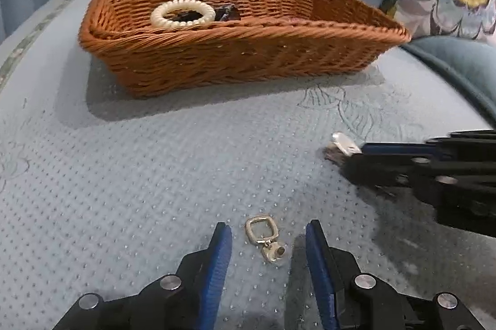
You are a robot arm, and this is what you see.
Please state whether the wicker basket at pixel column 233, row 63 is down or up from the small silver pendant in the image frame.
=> Up.
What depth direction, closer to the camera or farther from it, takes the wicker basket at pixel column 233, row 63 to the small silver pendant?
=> Closer.
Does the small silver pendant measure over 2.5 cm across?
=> No.
